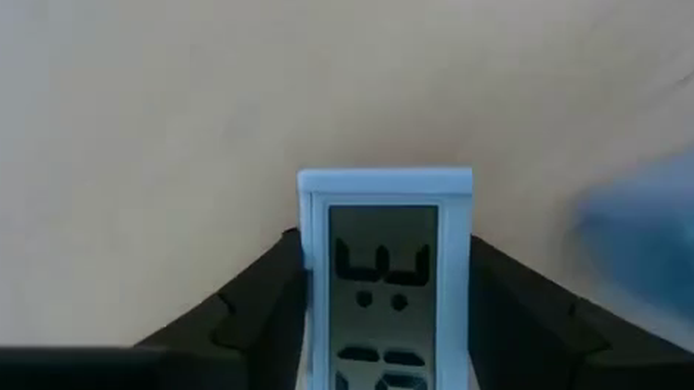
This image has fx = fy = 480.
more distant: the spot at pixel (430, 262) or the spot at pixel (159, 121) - The spot at pixel (159, 121)
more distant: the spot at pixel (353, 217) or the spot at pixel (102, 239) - The spot at pixel (102, 239)
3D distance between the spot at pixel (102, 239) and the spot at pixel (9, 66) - 5.3 centimeters
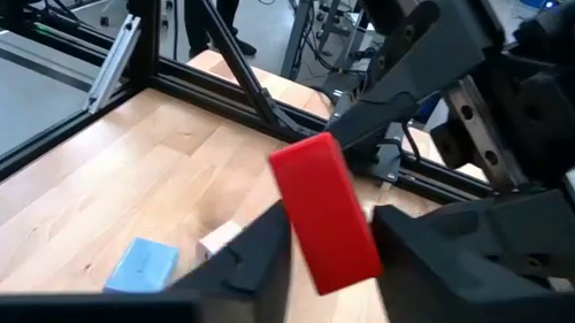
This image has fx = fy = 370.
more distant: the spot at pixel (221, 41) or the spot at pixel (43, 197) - The spot at pixel (221, 41)
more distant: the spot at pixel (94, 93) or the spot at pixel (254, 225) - The spot at pixel (94, 93)
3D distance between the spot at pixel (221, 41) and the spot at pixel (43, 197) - 28.6 centimeters
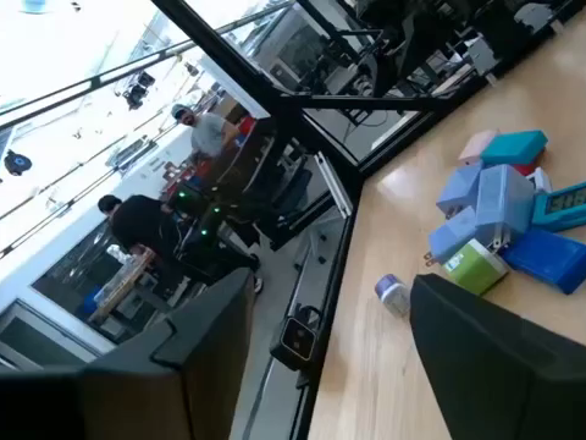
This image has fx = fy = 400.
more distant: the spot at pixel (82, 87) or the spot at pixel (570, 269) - The spot at pixel (82, 87)
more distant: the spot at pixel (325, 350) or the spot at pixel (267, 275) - The spot at pixel (267, 275)
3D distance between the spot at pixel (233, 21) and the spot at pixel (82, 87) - 171.8 centimeters
